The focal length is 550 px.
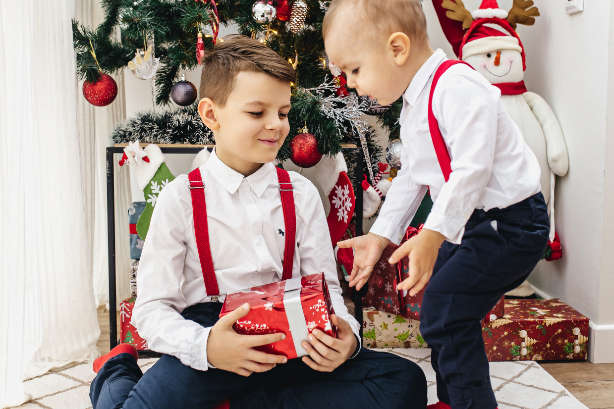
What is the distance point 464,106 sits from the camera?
0.82 meters

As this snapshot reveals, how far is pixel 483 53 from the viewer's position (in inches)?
59.3

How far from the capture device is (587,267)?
134 cm

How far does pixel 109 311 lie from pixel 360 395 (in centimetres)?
70

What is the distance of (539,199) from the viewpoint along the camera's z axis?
90cm

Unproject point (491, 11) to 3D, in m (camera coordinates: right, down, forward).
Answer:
(0.52, -0.55, 1.52)

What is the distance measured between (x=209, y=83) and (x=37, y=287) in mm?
599

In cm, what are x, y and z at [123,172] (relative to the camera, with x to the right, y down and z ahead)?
(-56, -10, 171)

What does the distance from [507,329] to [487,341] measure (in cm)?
6

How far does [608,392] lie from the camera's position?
43.8 inches

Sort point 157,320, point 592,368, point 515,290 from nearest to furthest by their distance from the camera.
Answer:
1. point 157,320
2. point 592,368
3. point 515,290

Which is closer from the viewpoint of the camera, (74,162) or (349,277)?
(349,277)

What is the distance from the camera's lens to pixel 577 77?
1392mm

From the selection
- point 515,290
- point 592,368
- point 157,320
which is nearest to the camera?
point 157,320

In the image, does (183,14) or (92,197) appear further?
(92,197)

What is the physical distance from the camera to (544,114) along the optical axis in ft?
4.86

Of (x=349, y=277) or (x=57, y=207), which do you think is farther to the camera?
(x=57, y=207)

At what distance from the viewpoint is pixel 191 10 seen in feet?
4.34

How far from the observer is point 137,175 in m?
1.36

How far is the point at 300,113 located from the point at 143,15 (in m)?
0.45

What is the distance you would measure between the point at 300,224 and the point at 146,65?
0.62 meters

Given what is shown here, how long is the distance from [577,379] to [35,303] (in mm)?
1204

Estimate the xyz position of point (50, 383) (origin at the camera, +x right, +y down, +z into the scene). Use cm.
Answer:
(-55, 38, 122)
